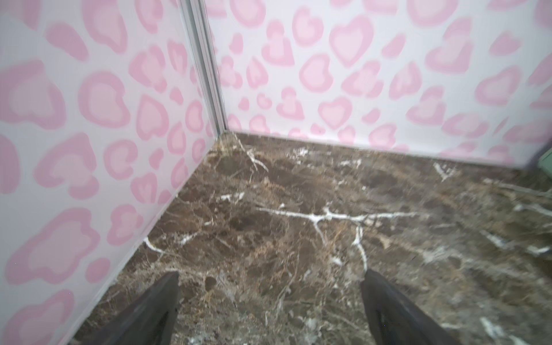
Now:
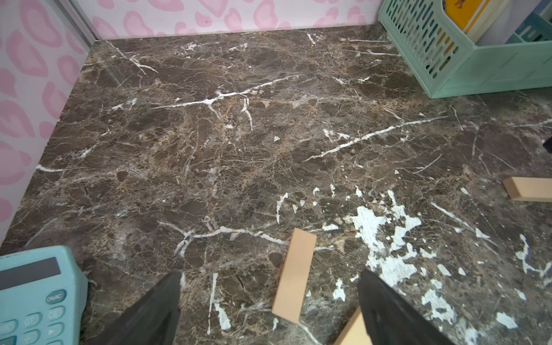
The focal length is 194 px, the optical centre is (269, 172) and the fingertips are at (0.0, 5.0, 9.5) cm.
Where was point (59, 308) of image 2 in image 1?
out of view
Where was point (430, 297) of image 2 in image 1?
out of view
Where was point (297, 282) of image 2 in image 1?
out of view
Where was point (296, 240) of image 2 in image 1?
out of view
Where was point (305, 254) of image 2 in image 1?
out of view
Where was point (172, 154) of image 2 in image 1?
[266, 276]
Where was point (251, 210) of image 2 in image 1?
out of view
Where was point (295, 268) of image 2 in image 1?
out of view
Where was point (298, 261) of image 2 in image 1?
out of view
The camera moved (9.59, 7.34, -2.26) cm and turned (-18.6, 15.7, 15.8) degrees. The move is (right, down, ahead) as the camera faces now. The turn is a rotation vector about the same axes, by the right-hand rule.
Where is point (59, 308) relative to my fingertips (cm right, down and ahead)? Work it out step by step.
Same point in image 1: out of view, so can't triangulate
Depth by eye: about 19.2 cm
Right of the camera: about -21.0 cm
Down from the camera: about 12.7 cm
Offset = (right, down, depth) - fingertips = (-21.0, 12.7, 19.2) - (0.0, 5.0, 9.5) = (-21.0, 7.7, 9.7) cm
Between the fingers? no
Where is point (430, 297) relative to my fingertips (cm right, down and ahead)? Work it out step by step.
Same point in image 1: out of view, so can't triangulate
Depth by eye: about 21.9 cm
Right of the camera: about 18.3 cm
Down from the camera: about 13.3 cm
Offset = (right, down, depth) - fingertips = (18.3, 13.3, 21.9) - (0.0, 5.0, 9.5) = (18.3, 8.3, 12.4) cm
Between the fingers? no
